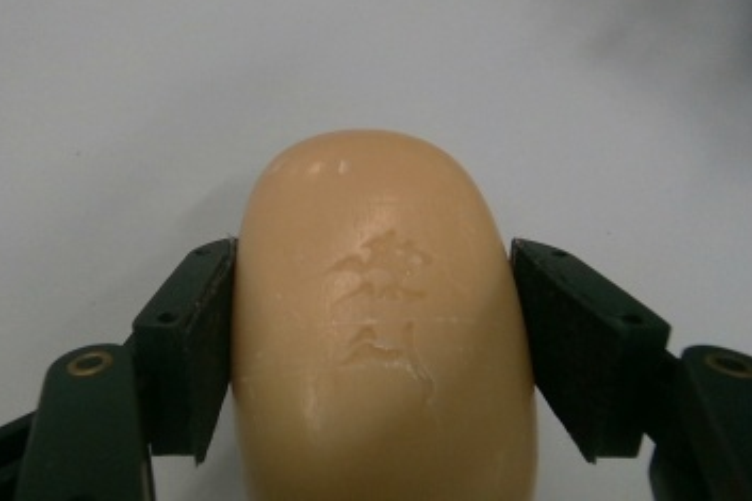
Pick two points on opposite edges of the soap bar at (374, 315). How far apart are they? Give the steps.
True size ≈ 5.4 cm
Edges: (233, 315), (520, 315)
Size in the image = 520 − 233 = 287 px
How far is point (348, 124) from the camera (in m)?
0.16
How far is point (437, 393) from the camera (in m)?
0.07
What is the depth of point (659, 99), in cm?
17.0
